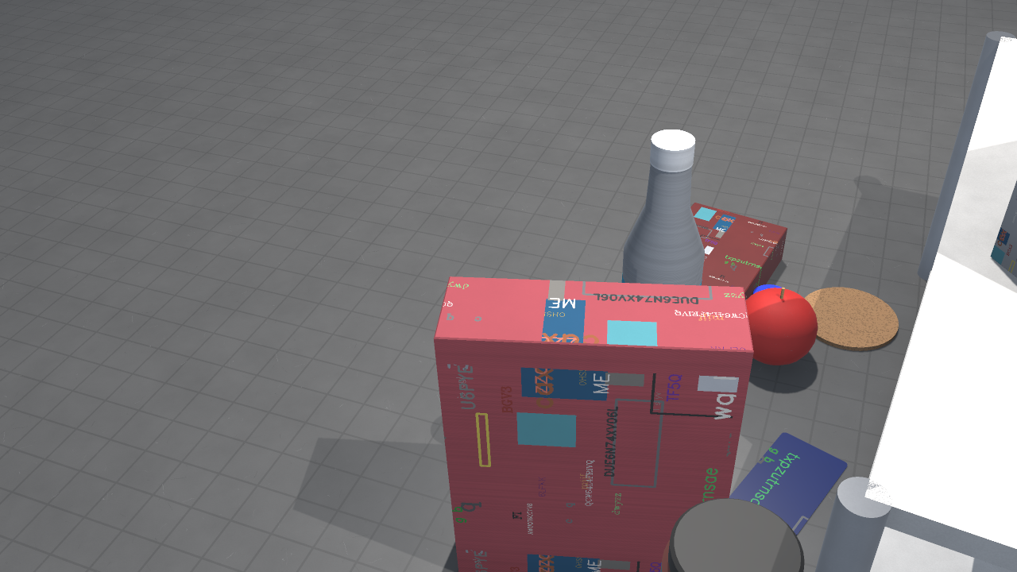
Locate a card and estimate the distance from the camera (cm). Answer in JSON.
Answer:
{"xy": [790, 480], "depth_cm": 69.8}

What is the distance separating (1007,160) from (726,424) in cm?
25.9

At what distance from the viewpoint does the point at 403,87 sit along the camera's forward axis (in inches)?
49.15

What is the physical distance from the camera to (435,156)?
1099 mm

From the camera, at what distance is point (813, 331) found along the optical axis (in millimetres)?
768

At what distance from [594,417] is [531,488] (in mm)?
75

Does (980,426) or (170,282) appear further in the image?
(170,282)

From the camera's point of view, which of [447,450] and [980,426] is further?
[447,450]

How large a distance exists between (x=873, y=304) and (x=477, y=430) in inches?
18.28

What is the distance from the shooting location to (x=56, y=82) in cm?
129.8

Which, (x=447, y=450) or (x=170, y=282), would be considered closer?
(x=447, y=450)

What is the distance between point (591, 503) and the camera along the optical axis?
1.918ft

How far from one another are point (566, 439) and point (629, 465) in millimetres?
43

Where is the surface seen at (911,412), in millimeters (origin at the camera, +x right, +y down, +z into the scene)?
(183, 57, 425)

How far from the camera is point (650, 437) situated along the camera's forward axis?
54.4 centimetres

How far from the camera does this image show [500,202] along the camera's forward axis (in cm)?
101.6

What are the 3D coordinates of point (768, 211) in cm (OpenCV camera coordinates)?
(27.3, -7.8, 98.5)

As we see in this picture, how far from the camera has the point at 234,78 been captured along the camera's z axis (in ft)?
4.23
